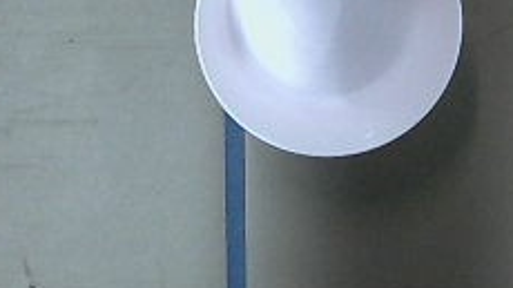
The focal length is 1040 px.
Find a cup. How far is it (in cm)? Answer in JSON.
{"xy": [326, 3], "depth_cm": 50.4}
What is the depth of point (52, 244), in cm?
52.7
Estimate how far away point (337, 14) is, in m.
0.51
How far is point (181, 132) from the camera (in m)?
0.52
